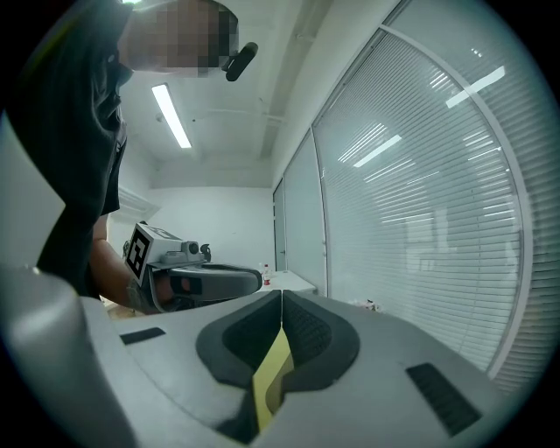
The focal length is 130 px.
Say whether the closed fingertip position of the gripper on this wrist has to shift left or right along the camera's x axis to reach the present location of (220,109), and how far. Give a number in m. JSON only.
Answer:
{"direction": "left", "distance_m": 0.862}

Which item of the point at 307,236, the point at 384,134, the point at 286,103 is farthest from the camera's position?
the point at 286,103

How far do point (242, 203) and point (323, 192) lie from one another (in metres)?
2.25

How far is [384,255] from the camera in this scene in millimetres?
552

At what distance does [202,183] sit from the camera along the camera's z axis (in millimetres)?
2835

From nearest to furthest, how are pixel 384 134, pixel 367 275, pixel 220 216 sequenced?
pixel 384 134
pixel 367 275
pixel 220 216

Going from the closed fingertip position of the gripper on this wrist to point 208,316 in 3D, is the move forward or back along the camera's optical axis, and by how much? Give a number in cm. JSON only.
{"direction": "back", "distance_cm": 4.8}

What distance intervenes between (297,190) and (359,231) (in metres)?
1.08

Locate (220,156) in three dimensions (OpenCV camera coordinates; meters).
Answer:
(-1.512, -1.730, 3.027)

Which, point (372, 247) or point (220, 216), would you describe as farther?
point (220, 216)

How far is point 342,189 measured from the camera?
86.4 cm

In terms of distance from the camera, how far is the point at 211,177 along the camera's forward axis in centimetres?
290.1

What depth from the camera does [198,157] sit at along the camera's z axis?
2.73 meters

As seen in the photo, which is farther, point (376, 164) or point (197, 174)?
point (197, 174)

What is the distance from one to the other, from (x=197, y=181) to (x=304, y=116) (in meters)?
2.70

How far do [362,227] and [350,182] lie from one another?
30.1 cm

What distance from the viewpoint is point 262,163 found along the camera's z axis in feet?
10.66

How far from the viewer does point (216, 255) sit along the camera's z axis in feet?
8.77

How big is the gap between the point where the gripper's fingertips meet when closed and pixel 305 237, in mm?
1359

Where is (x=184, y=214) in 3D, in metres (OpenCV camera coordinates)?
(-2.153, -0.204, 2.643)

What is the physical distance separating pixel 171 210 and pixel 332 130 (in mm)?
3395

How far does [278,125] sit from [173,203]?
9.537 feet

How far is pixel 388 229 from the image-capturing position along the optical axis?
0.54 meters

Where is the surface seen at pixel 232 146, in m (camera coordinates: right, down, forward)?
(-1.127, -1.857, 2.841)

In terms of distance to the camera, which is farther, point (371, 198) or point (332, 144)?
point (332, 144)

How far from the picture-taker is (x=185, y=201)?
2685 millimetres

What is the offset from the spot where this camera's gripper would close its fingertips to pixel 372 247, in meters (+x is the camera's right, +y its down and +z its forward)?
(0.511, 0.074, 0.524)
